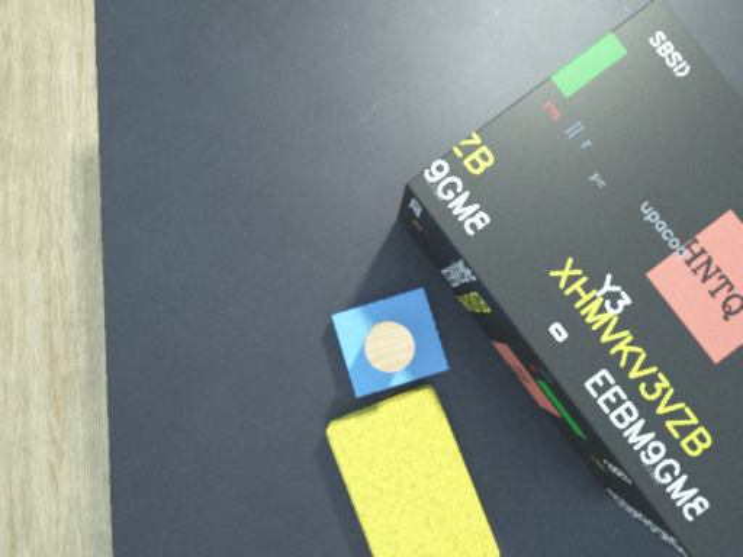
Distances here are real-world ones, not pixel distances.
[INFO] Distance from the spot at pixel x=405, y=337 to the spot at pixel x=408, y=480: 10.2 centimetres
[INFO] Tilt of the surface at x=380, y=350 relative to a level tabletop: 0 deg
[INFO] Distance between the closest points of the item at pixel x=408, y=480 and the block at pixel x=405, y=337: 0.7 centimetres
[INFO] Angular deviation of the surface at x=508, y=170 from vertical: 90 deg
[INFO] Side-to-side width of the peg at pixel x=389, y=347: 2.8 centimetres
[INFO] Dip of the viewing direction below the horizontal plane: 87 deg
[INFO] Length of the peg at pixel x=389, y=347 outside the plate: 5.0 centimetres
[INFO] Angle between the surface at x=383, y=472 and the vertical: 90 deg
